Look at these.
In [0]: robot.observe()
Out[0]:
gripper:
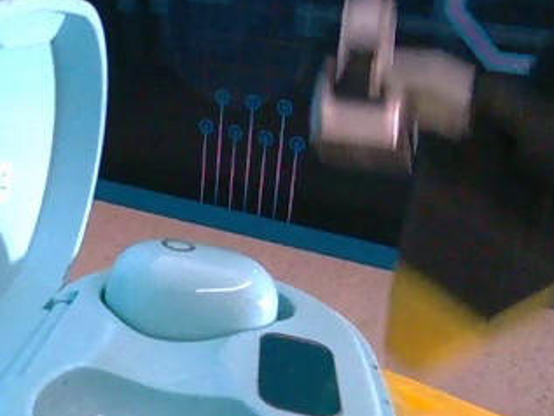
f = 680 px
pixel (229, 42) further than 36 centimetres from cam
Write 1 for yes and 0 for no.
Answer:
1
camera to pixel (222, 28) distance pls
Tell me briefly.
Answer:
Depth: 73 centimetres.
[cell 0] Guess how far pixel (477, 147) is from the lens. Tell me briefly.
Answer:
It's roughly 25 centimetres from the lens.
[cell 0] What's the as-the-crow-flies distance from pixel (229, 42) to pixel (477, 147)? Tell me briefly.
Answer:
About 53 centimetres, straight-line.
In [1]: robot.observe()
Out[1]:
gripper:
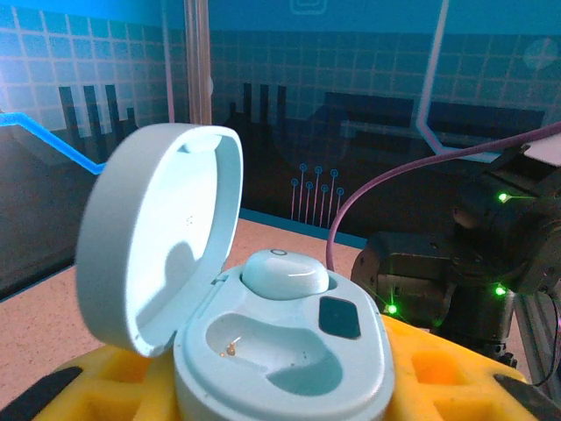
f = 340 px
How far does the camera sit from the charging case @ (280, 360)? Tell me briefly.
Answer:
6 centimetres from the camera.
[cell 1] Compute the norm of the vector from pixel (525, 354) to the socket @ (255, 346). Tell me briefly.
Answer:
About 55 centimetres.
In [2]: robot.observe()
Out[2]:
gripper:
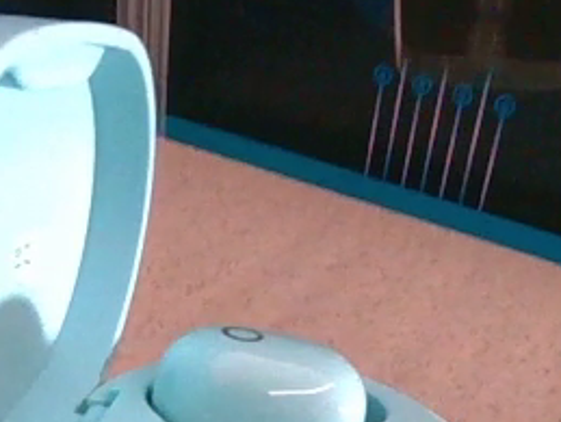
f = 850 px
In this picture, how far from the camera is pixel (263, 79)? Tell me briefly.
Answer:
I'd say 81 centimetres.
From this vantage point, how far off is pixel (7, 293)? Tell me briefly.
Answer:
It's about 8 centimetres away.
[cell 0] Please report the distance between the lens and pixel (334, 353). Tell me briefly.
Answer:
I'd estimate 9 centimetres.
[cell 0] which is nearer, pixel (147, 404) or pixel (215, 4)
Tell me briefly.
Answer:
It's pixel (147, 404).
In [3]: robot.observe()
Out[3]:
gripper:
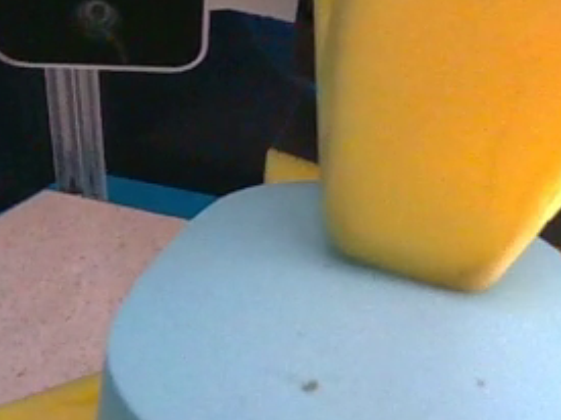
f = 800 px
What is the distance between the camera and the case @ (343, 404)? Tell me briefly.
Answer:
The depth is 5 centimetres.
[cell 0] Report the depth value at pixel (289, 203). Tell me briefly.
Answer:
That's 79 centimetres.
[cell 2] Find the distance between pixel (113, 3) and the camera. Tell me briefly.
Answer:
82 centimetres or so.
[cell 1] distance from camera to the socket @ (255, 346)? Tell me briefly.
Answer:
Roughly 6 centimetres from the viewpoint.
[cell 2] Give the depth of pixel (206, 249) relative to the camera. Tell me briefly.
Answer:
Depth: 62 centimetres.
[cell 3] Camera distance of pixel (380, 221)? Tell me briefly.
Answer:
7 centimetres from the camera.
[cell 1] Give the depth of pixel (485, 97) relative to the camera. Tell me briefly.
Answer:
It's roughly 58 centimetres from the lens.
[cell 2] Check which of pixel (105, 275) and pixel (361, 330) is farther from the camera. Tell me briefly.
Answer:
Pixel (361, 330) is deeper.
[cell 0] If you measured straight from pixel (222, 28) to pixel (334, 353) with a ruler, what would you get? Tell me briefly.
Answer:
About 68 centimetres.
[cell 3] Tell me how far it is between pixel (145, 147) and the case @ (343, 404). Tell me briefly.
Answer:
Just about 81 centimetres.
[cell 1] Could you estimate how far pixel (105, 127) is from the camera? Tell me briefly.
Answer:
That's 63 centimetres.
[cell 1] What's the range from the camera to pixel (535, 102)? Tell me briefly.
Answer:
The depth is 55 centimetres.
